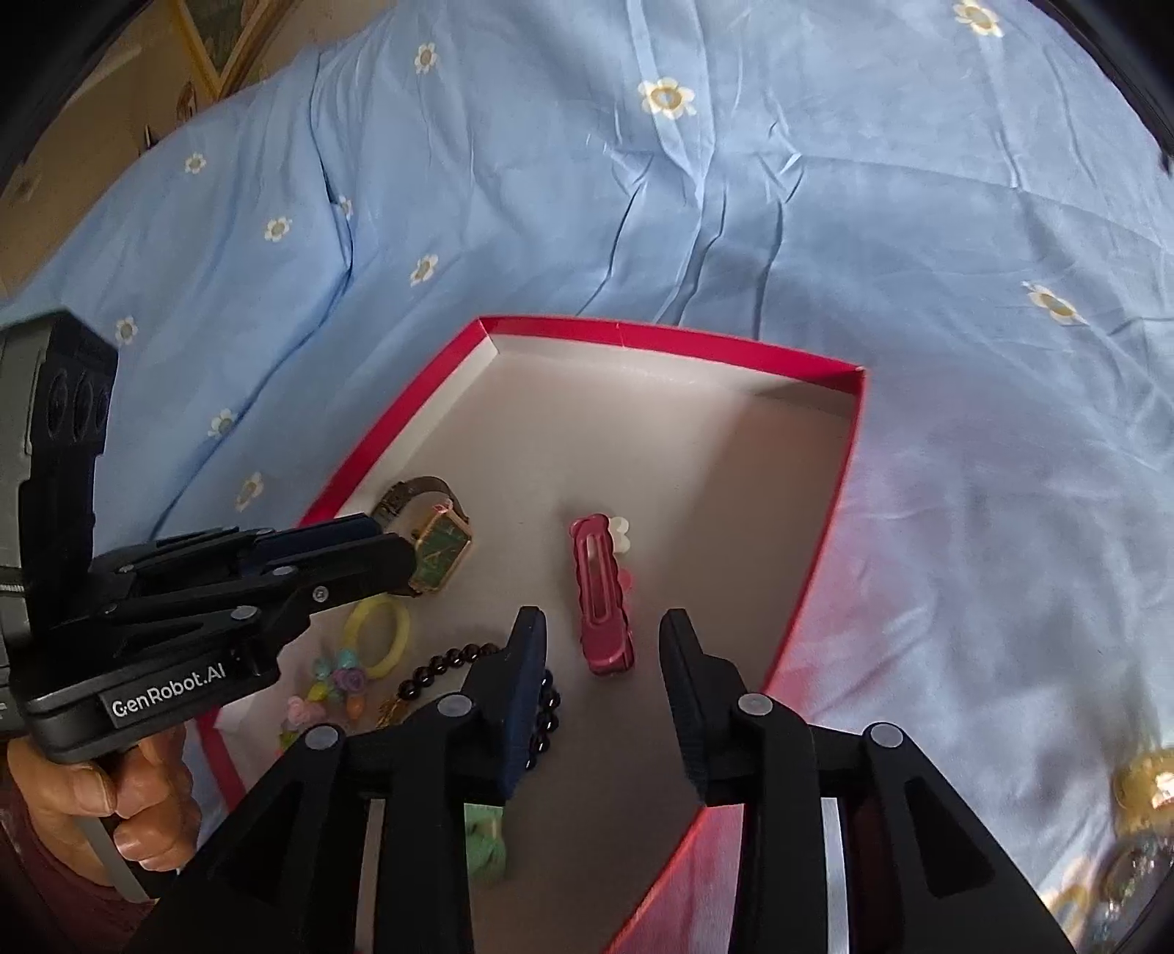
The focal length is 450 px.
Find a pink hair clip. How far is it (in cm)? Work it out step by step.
Position in the image: (602, 610)
Endpoints: (577, 596), (626, 593)
Size in pixels = sqrt((626 - 577)^2 + (596 - 593)^2) = 49 px
True size: about 1.6 cm
Distance from the camera = focal length * true size / size in pixels = 450 * 1.6 / 49 = 14.7 cm
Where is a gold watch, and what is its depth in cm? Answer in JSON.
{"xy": [441, 555], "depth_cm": 17.7}
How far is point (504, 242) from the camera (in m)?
0.39
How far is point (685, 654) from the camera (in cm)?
9.6
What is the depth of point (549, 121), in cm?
31.0
